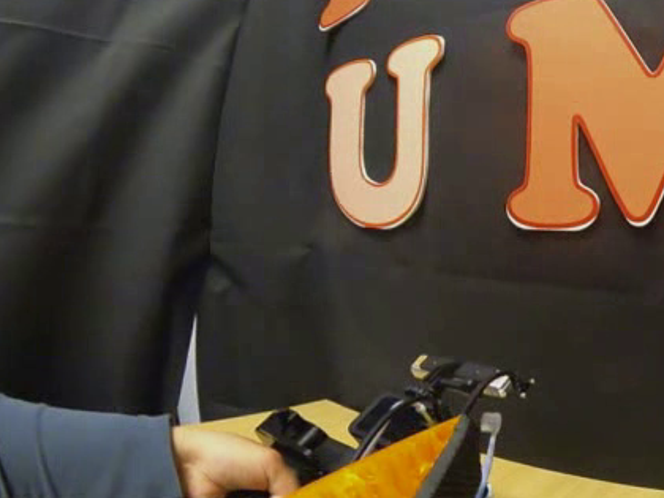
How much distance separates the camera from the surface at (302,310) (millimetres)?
That's 963 millimeters.
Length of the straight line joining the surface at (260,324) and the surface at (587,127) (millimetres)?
It's about 754 millimeters.
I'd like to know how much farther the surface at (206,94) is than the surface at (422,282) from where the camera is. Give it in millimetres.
About 340 millimeters further away.
